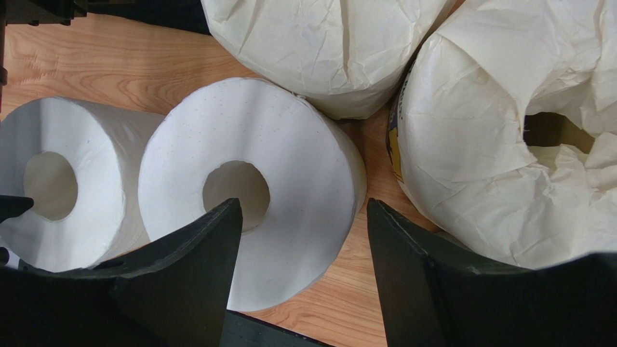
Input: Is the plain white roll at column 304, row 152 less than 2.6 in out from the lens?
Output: no
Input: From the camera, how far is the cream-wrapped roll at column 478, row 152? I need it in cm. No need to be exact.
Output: It's about 10 cm away.
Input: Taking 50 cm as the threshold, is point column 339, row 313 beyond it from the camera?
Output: no
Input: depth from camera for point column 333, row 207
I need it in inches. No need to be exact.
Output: Somewhere near 5 in.
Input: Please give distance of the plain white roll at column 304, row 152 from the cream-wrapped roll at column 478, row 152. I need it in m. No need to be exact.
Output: Roughly 0.06 m.
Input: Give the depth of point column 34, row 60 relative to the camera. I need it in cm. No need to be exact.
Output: Looks like 30 cm.
